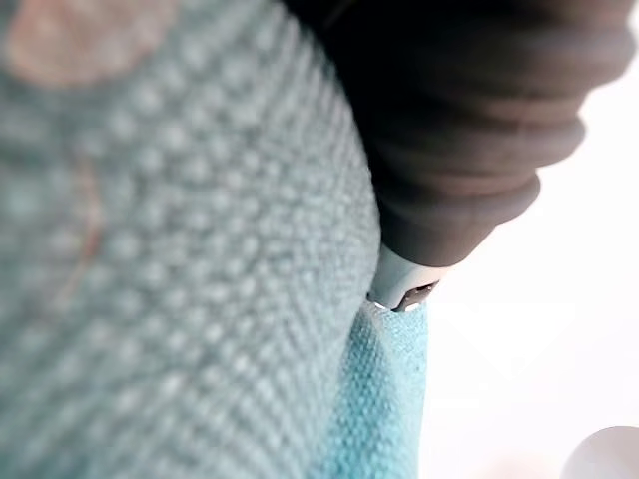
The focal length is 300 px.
Which is the more faraway one, the blue weave @ (179,249) or point (371,188)?
point (371,188)
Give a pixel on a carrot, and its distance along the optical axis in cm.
not found
